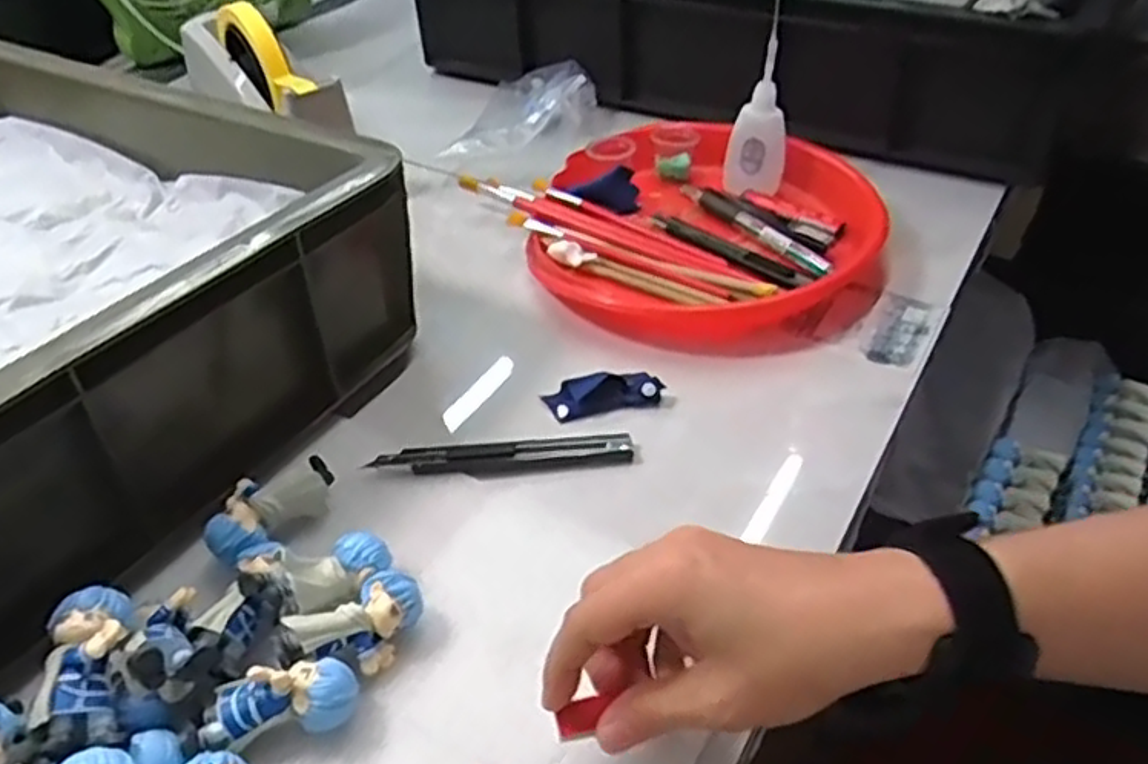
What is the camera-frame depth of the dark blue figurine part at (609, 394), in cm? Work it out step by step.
Opposite edges: (545, 405), (663, 383)
True size across the line of sight ≈ 6.9 cm
Size in pixels = √((663 - 545)² + (405 - 383)²) = 120 px
Focal length ≈ 860 px
Depth = focal length · true size / size in pixels = 860 · 6.9 / 120 = 49.5 cm
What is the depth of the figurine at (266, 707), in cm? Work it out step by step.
Opposite edges: (199, 728), (359, 693)
True size across the line of sight ≈ 6.4 cm
Size in pixels = √((359 - 199)² + (728 - 693)²) = 164 px
Depth = focal length · true size / size in pixels = 860 · 6.4 / 164 = 33.6 cm
